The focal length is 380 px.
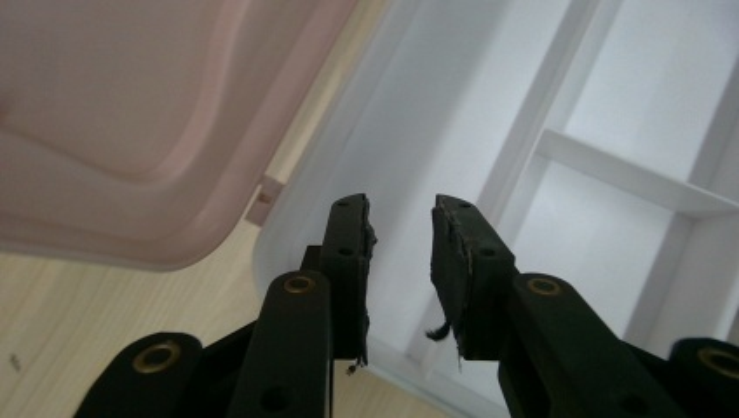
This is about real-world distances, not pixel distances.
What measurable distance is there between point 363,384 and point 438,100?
0.626 ft

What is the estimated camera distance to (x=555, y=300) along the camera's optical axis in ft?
0.221

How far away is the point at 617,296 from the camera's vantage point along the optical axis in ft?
0.497

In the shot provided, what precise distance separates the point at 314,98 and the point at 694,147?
23.5 cm

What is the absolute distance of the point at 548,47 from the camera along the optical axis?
0.175 metres

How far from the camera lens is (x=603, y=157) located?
0.144 metres

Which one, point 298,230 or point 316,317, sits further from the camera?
point 298,230

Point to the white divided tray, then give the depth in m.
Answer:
(628, 175), 0.147 m

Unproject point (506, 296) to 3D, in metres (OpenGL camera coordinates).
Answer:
(0.028, -0.018, -0.077)

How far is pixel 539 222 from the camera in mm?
161

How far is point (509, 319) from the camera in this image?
7.5 cm

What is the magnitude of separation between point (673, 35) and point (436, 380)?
182mm

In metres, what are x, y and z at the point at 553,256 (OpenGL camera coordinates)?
(0.077, -0.020, -0.157)

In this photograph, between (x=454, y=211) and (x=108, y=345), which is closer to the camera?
(x=454, y=211)

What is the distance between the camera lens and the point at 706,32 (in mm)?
166

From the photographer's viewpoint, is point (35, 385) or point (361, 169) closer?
point (361, 169)

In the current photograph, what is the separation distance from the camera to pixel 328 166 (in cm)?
17.4

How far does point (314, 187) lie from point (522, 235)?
93mm
